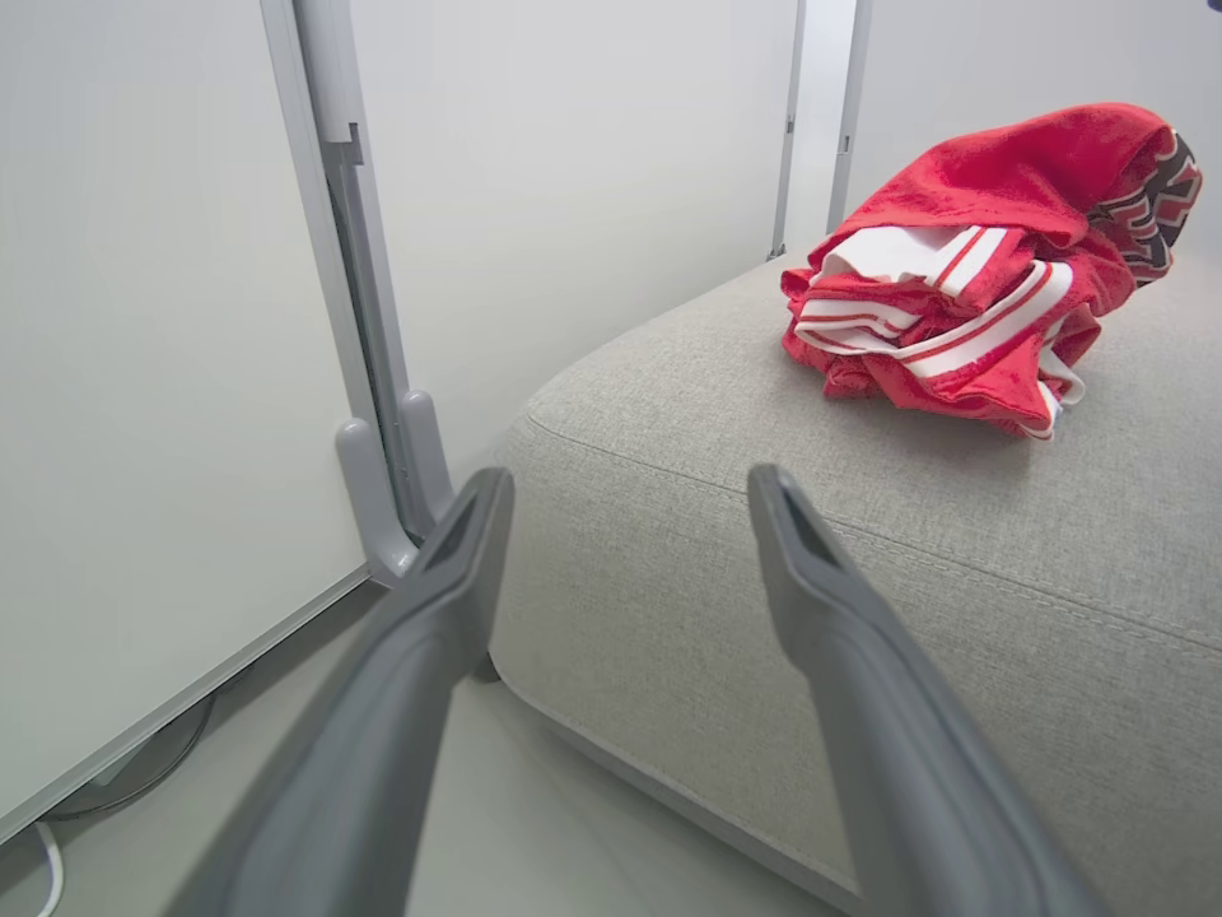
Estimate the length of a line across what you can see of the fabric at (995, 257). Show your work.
Actual span: about 14.1 cm
Endpoints: (913, 164), (1081, 355)
Apparent span = sqrt((1081 - 913)^2 + (355 - 164)^2) = 254 px
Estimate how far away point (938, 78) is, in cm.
110.7
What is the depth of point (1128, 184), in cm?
30.3
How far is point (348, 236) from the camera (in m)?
0.56
